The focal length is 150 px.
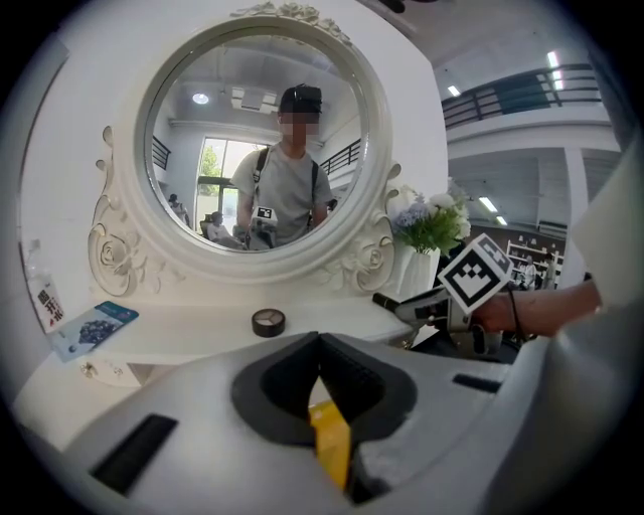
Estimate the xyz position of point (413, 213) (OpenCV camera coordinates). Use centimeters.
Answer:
(21.6, -10.2, 31.6)

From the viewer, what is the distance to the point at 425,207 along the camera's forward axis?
30.7 cm

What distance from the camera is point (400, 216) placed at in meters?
0.333

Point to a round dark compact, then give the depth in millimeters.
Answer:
(268, 322), 196 millimeters

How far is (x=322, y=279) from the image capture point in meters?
0.299

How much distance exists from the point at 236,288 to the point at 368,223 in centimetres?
28.1

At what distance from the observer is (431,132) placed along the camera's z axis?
382mm

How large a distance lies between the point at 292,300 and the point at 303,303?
0.078 ft

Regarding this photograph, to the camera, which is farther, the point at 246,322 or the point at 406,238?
the point at 406,238

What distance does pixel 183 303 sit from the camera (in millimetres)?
210

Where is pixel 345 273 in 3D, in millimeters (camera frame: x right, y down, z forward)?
(54, 33, 317)

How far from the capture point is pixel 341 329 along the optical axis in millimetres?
229

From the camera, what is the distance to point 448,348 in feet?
0.685

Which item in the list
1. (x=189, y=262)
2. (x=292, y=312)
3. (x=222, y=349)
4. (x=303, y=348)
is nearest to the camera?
(x=303, y=348)

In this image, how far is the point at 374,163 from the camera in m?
0.278

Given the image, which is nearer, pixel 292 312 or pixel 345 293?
pixel 292 312

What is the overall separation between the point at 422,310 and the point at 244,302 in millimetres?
298

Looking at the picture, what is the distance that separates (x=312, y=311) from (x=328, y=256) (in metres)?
0.106

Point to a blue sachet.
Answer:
(93, 327)
